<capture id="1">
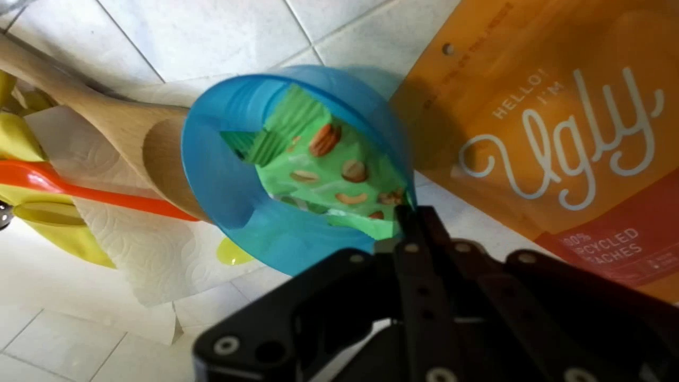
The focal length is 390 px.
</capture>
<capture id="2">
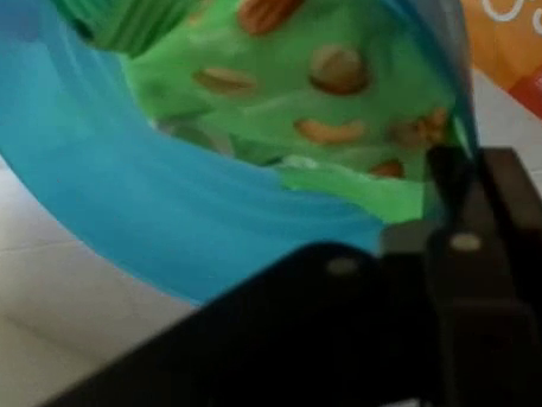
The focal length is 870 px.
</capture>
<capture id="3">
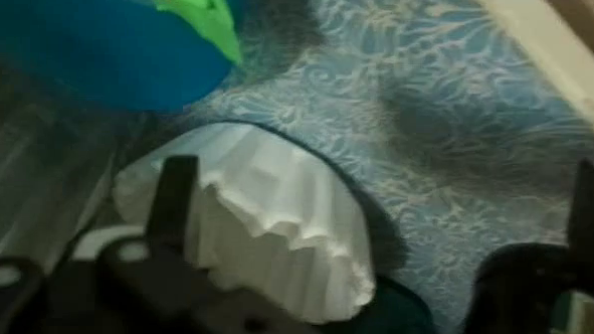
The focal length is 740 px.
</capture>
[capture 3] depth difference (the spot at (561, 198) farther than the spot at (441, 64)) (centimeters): 4.1
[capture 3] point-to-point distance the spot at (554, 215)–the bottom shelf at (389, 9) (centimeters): 12.3
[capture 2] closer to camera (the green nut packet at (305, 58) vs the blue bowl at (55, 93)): green nut packet
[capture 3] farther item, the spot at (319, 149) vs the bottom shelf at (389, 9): spot at (319, 149)
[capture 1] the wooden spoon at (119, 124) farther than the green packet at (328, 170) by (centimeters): 9.8
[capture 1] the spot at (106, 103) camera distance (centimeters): 26.1
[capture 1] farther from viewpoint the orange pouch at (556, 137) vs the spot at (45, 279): spot at (45, 279)
